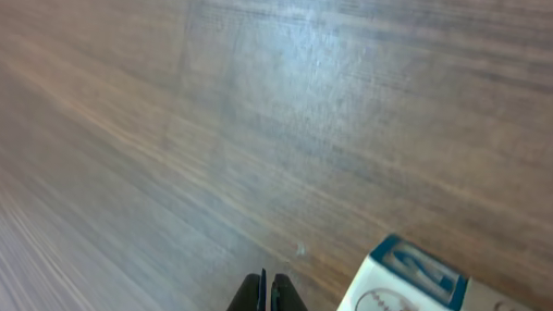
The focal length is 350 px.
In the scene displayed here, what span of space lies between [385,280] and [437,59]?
0.076 m

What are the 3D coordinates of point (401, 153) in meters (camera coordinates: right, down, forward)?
(0.046, -0.001, 0.131)

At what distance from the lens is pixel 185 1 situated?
186mm

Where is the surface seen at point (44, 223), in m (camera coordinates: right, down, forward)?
(-0.205, 0.060, 0.303)

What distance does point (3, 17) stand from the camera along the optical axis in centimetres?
31.7

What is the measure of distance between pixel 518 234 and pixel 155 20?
0.654ft

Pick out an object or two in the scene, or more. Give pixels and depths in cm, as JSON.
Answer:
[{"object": "end cube", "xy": [400, 299], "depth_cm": 10.5}]

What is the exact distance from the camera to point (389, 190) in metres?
0.134

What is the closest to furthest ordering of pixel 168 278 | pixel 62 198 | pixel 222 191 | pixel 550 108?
pixel 550 108
pixel 222 191
pixel 168 278
pixel 62 198

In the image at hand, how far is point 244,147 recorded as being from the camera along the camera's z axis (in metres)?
0.172

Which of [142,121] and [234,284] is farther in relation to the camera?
[142,121]

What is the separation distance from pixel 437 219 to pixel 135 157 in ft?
0.576

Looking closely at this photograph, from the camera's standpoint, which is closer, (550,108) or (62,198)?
(550,108)

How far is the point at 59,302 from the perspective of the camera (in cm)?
30.0

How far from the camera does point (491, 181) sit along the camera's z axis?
116mm

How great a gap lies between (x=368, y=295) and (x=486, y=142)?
0.062 metres

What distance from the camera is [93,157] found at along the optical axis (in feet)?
0.817

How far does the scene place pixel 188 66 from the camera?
189mm
